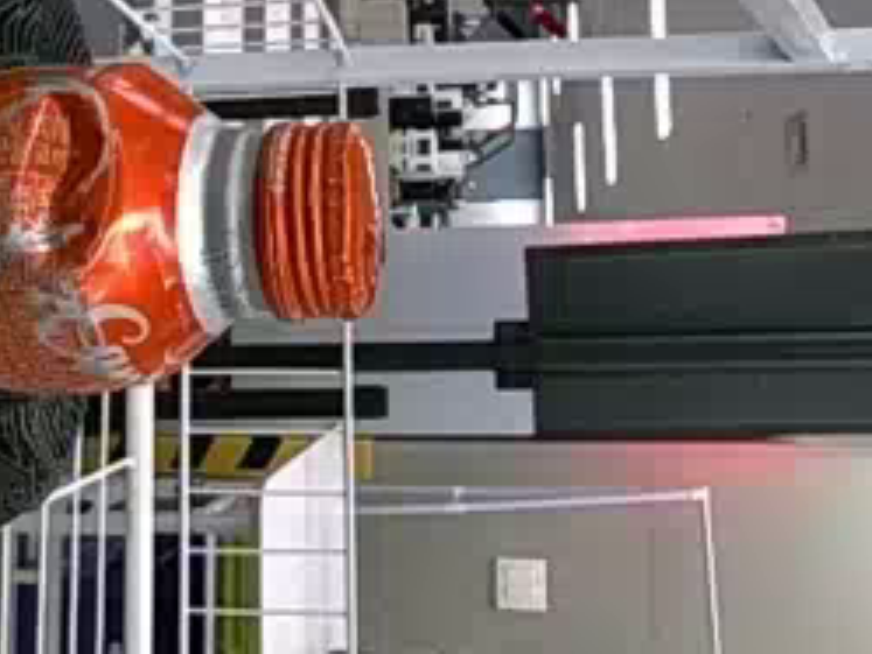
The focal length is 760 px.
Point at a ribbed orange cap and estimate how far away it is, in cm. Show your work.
Location: (316, 173)
Edges: (318, 127), (318, 316)
Size in the image = 316 - 127 = 189 px
Actual size: about 3.4 cm
Depth = focal length * actual size / size in the image = 760 * 3.4 / 189 = 13.7 cm
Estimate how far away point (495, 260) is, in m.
2.000
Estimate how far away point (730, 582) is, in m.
1.786
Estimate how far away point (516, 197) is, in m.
8.366
